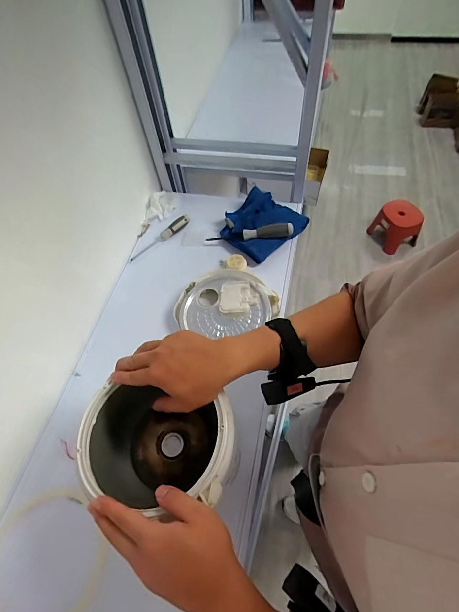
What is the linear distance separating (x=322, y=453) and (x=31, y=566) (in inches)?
20.81

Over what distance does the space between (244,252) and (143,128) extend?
0.410 m

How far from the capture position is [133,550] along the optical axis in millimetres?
321

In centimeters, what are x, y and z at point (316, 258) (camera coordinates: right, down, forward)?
(56.7, -31.0, 208.2)

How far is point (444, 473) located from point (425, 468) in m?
0.015

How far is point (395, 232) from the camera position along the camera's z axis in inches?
73.70

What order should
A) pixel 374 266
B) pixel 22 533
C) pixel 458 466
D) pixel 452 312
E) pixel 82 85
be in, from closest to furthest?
1. pixel 458 466
2. pixel 452 312
3. pixel 22 533
4. pixel 82 85
5. pixel 374 266

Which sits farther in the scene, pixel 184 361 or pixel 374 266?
pixel 374 266

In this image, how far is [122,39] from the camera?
64.7 cm

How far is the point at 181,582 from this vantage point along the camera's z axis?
304 millimetres

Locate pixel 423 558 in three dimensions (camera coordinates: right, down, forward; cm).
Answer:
(12.8, 16.7, 21.1)

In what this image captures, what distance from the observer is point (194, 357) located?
387 mm

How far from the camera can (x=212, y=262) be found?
0.823 meters

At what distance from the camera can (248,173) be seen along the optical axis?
94.7 centimetres

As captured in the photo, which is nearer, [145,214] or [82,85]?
[82,85]

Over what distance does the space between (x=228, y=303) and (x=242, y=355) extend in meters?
0.303

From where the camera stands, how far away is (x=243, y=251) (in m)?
0.784

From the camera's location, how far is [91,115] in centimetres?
74.2

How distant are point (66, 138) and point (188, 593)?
0.892 m

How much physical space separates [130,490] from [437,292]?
1.560ft

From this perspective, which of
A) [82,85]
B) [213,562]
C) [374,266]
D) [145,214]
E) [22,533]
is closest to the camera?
[213,562]

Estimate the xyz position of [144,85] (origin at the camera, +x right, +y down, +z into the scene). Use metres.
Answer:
(-0.197, -0.511, 0.741)

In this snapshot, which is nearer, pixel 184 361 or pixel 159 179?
pixel 184 361
